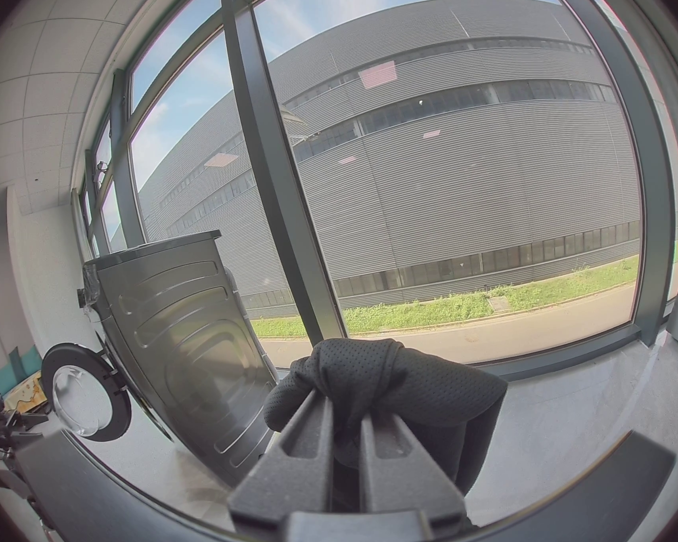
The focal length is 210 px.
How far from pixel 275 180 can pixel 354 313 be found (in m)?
0.589

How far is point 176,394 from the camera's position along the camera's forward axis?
37.7 centimetres

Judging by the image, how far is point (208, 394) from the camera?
459 millimetres

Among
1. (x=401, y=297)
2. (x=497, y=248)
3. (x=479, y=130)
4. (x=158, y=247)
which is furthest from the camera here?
(x=401, y=297)

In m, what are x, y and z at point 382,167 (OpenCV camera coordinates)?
(0.143, -0.337, 0.621)

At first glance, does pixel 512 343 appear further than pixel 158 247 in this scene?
Yes

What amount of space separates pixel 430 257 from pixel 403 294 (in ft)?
0.576

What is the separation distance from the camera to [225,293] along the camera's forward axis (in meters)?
0.596

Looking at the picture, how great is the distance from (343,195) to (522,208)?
613mm

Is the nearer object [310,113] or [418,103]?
[418,103]

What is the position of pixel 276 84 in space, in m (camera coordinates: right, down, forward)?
(-0.245, -0.727, 0.612)

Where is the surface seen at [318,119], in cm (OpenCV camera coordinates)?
(-7.4, -53.8, 62.5)

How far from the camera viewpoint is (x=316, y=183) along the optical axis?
71.2 cm

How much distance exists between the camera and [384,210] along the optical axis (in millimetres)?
669

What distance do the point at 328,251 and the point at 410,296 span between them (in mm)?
360

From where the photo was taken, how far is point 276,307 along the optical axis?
0.949 m

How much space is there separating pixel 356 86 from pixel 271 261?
0.750 m

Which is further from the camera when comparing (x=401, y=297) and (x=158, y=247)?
(x=401, y=297)

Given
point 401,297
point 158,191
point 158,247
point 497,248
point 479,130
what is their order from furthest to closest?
point 158,191 > point 401,297 > point 497,248 > point 479,130 > point 158,247

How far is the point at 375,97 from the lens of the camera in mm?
544

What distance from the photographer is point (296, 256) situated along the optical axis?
0.669 m

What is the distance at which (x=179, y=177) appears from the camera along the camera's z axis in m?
0.945

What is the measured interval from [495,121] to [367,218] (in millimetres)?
542
